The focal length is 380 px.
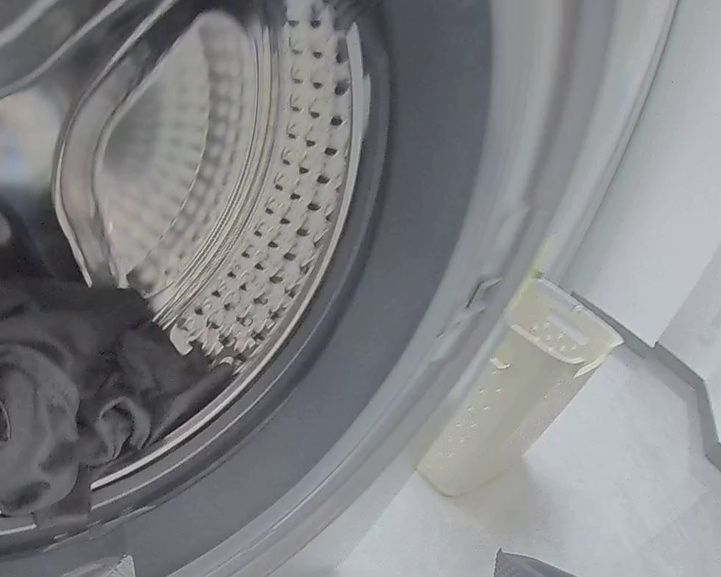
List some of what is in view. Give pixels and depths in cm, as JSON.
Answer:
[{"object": "steel drum", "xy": [27, 399], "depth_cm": 14.6}, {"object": "basket", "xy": [520, 385], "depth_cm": 53.0}]

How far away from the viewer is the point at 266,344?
230mm

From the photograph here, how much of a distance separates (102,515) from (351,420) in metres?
0.15

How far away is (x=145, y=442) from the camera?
0.19 m

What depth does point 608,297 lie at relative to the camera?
2.07 metres

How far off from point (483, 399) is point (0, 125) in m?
0.65

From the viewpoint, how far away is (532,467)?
0.81 metres

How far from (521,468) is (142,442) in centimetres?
84.3

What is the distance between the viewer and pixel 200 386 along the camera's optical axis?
0.23 metres

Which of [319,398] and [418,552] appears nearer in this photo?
[319,398]

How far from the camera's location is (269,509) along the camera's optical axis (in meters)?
0.18

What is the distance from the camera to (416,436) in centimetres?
26.6

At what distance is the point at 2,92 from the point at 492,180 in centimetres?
30.1

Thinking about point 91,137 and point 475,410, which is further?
point 475,410

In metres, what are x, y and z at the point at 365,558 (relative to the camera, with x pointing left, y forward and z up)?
(-0.019, 0.486, -0.399)

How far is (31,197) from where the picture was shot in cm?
23.2

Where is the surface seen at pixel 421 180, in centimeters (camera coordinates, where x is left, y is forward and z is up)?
(-2.5, 16.1, 4.5)

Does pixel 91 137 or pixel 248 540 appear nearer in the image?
pixel 248 540
